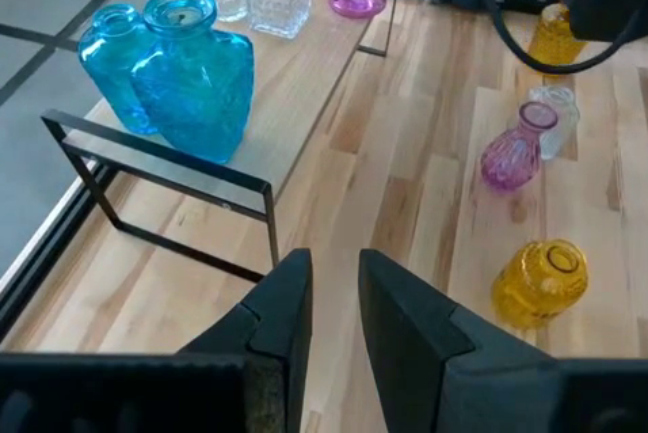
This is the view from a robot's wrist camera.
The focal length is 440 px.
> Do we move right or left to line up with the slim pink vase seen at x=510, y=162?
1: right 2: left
1: right
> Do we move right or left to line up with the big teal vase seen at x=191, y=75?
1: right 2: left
2: left
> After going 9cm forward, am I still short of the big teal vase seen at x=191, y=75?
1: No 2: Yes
2: Yes
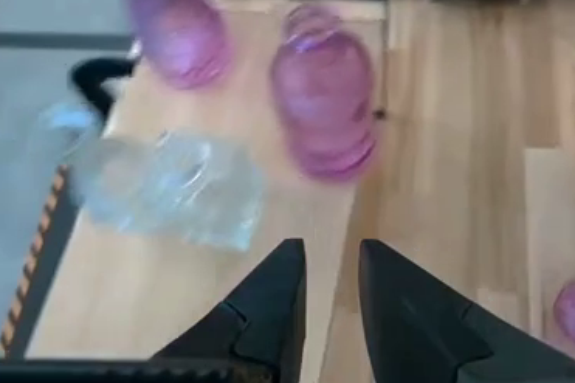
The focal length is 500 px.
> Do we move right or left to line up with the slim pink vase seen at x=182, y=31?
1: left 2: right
1: left
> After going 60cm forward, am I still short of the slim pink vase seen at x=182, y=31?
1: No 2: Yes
1: No
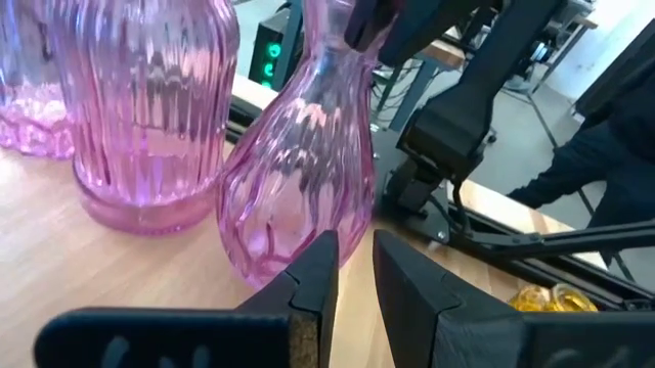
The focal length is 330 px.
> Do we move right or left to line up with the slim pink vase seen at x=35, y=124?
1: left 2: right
1: left
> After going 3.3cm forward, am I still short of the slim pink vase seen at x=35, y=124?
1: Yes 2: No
1: Yes
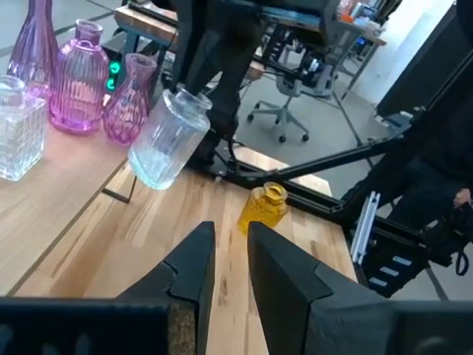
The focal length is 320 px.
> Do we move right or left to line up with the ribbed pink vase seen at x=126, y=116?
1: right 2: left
2: left
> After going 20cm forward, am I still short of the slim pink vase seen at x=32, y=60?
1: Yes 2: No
1: Yes
